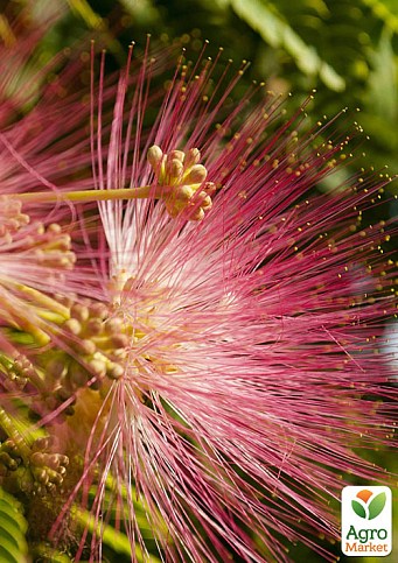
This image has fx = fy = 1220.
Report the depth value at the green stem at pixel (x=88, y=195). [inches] The green stem at pixel (x=88, y=195) lies at roughly 6.7 inches from the camera.
